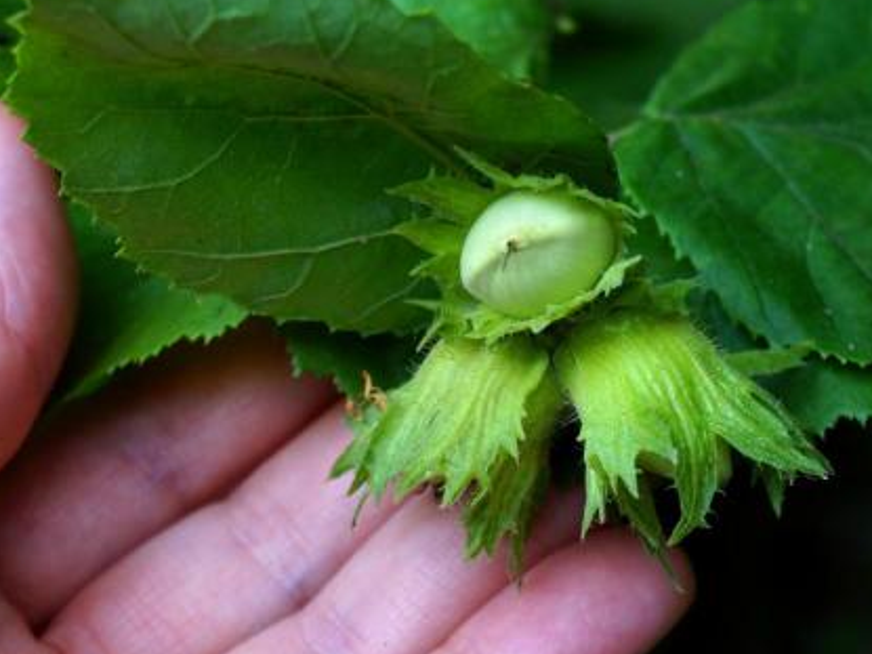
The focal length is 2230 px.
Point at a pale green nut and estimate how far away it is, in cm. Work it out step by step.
Pixel: (536, 251)
Opposite edges: (461, 276), (616, 228)
Apparent span = √((616 − 461)² + (276 − 228)²) = 162 px
Actual span ≈ 1.7 cm
Distance from the camera = focal length × actual span / apparent span = 2230 × 1.7 / 162 = 23.4 cm
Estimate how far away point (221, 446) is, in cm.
28.4
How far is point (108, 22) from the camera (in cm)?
22.4
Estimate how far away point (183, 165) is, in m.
0.241
